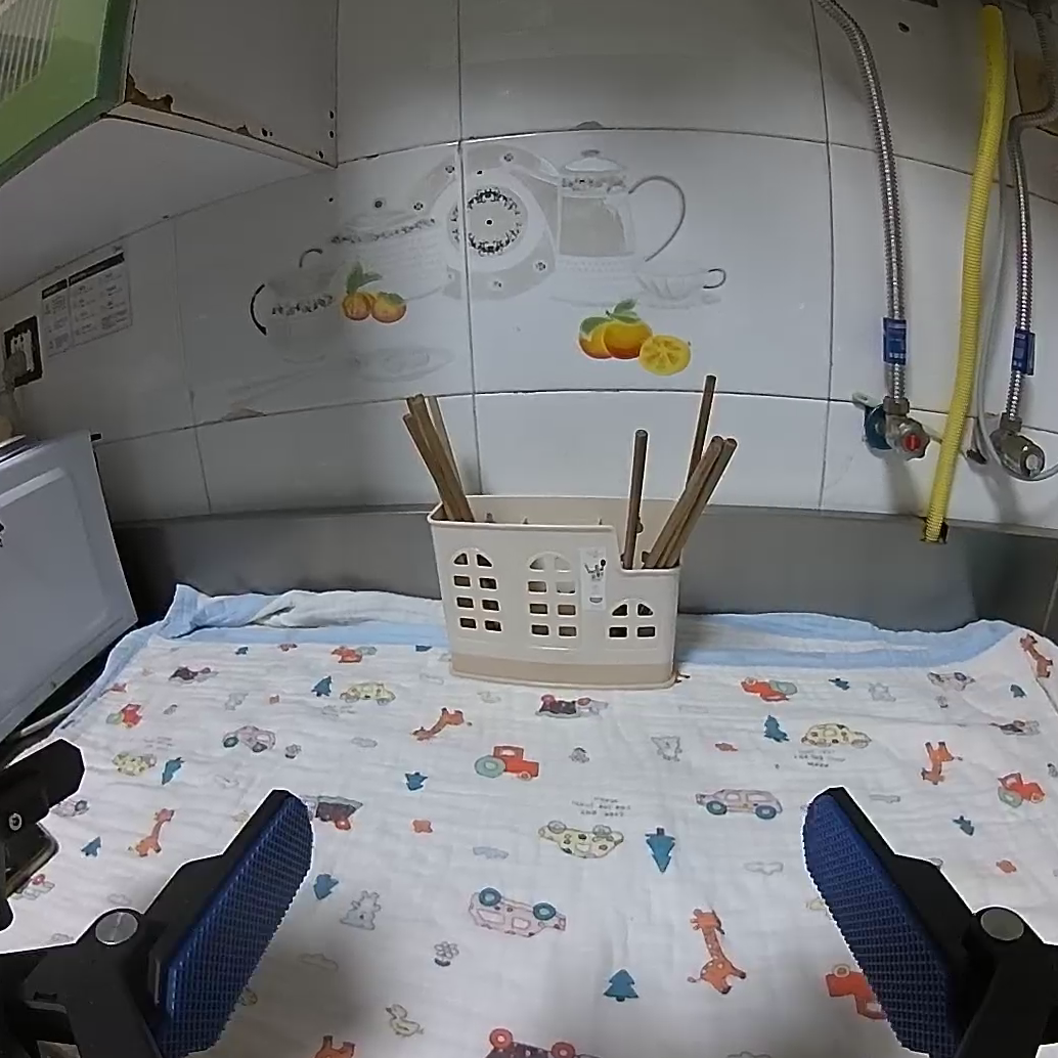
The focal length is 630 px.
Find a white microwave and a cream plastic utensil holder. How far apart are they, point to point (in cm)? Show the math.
White microwave: pixel (12, 580), depth ≈ 44.3 cm
Cream plastic utensil holder: pixel (555, 596), depth ≈ 48.4 cm
Offset across the image ≈ 52.6 cm
Depth offset = 48.4 − 44.3 = 4.1 cm
Total distance = √(offset across the image² + depth offset²) = √(52.6² + 4.1²) = 52.8 cm
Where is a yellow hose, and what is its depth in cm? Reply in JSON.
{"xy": [968, 263], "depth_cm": 38.4}
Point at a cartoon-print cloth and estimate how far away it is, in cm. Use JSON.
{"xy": [606, 845], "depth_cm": 36.6}
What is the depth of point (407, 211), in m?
0.481
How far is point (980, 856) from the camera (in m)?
0.316
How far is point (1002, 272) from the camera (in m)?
0.408
